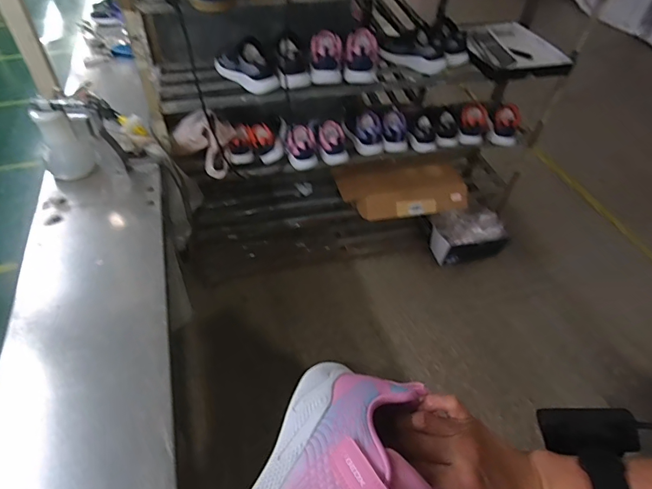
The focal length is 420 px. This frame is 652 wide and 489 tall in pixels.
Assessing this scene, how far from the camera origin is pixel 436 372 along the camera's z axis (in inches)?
57.04

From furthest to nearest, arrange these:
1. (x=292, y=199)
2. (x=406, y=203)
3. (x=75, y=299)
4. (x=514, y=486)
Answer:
(x=292, y=199)
(x=406, y=203)
(x=75, y=299)
(x=514, y=486)

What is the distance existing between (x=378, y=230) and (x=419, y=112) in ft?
1.871

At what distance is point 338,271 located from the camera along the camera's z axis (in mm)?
1624

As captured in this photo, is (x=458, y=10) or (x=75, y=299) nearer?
(x=75, y=299)

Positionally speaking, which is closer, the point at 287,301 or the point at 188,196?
the point at 188,196

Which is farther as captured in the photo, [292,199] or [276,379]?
[292,199]

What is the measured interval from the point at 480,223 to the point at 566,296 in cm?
46.2

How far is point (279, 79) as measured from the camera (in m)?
1.033

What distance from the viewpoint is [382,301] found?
1.587 m

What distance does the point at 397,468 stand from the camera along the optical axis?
0.316 metres

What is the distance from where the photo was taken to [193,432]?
4.132 feet

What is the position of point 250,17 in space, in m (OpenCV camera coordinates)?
(-0.229, -0.687, 1.206)

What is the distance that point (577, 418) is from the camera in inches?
15.38

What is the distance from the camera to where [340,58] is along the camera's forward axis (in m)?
1.063

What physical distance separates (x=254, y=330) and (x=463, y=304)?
29.93 inches

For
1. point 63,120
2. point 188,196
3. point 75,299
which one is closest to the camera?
point 75,299

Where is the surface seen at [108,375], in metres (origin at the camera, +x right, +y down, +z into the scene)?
(-0.348, 0.208, 0.656)

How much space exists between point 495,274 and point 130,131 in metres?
1.326

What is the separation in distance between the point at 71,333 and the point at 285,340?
854 mm

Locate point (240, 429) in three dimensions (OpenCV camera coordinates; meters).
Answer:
(-0.269, 0.569, 1.324)

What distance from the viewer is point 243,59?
0.994 m

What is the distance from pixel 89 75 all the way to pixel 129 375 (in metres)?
1.127
